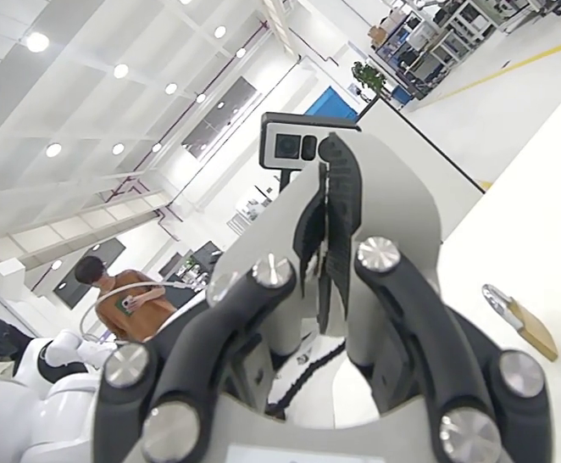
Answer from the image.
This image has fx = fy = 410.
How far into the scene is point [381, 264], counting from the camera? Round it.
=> 8 centimeters.
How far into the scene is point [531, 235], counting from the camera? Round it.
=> 41 centimeters.
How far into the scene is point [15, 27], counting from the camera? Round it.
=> 306 centimeters.
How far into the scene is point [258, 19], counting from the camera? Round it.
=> 637 centimeters.
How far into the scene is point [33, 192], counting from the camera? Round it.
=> 523 centimeters.
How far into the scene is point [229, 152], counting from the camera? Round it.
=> 645 centimeters.
